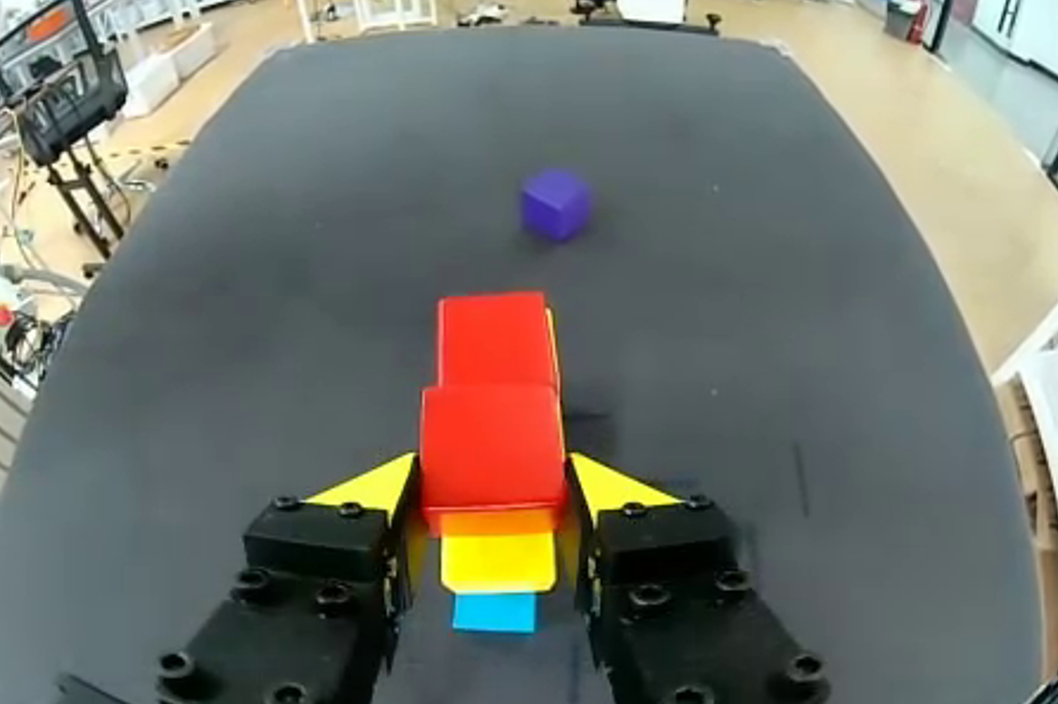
Q: Teleop here, how wide is the purple cube so I can set the jaws in inches?
A: 1.6 inches
Q: the depth at the purple cube in inches?
A: 11.8 inches
